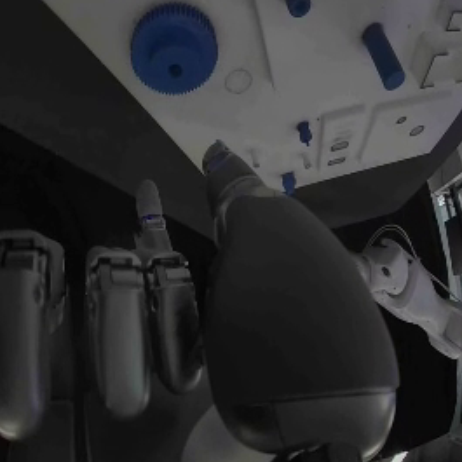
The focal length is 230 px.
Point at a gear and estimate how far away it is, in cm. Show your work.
Position in the image: (175, 44)
Opposite edges: (173, 2), (173, 95)
Size in pixels = 95 - 2 = 93 px
Actual size ≈ 5.5 cm
Depth = focal length · actual size / size in pixels = 230 · 5.5 / 93 = 13.6 cm
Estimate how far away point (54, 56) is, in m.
0.140
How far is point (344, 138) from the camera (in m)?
0.251
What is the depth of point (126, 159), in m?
0.276
